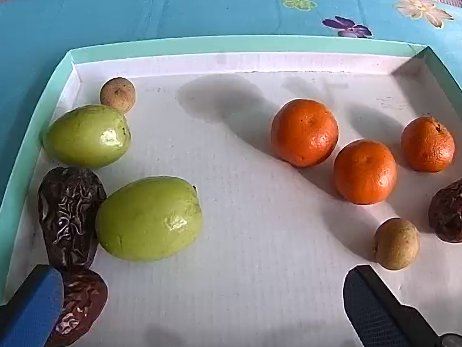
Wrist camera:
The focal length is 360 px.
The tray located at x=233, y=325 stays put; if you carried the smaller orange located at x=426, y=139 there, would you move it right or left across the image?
left
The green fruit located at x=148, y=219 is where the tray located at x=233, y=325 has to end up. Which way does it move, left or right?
left
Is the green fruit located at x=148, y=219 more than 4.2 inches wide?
no
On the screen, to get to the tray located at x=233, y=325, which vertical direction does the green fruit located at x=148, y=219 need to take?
down
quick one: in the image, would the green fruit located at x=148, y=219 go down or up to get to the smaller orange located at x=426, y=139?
up
